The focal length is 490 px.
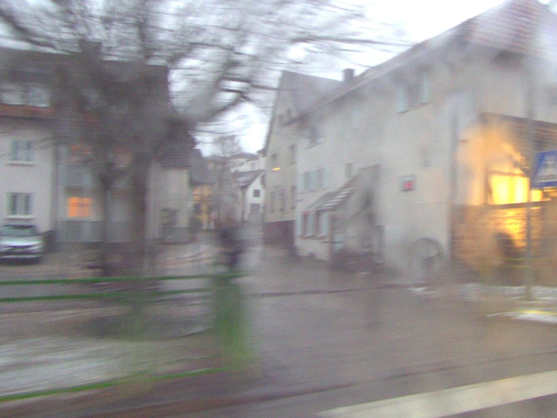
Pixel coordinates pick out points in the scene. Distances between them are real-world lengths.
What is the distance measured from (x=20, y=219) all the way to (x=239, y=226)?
73.0 feet

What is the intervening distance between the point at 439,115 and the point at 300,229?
460 inches

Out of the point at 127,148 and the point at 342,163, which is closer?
the point at 127,148

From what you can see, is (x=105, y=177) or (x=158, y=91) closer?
(x=158, y=91)

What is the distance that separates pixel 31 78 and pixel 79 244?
839 inches

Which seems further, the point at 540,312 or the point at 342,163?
the point at 342,163

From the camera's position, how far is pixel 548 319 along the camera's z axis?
770 cm

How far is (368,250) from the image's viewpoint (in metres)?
18.1

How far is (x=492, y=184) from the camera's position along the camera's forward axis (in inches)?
646

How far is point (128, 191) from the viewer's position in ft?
22.4

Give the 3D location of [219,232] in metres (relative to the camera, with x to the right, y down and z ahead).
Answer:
(-0.84, 0.33, 7.00)

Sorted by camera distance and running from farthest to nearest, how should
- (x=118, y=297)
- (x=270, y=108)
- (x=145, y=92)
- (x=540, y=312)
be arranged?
(x=270, y=108)
(x=540, y=312)
(x=145, y=92)
(x=118, y=297)

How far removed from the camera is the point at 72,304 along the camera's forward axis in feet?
26.9

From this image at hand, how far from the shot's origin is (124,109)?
6.88 m

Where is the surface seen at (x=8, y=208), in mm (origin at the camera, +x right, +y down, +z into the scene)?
(-13856, -26, 25482)

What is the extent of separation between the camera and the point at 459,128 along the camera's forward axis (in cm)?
1582

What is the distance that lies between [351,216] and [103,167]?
35.1 feet

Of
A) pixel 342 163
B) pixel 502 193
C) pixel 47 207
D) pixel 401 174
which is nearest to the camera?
pixel 502 193

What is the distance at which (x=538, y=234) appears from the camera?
1396 centimetres

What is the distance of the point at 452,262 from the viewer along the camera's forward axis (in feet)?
51.3

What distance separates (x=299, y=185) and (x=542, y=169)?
686 inches

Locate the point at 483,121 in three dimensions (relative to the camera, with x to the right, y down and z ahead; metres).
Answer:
(6.88, -2.83, 16.23)

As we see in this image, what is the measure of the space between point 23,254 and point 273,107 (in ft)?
56.6
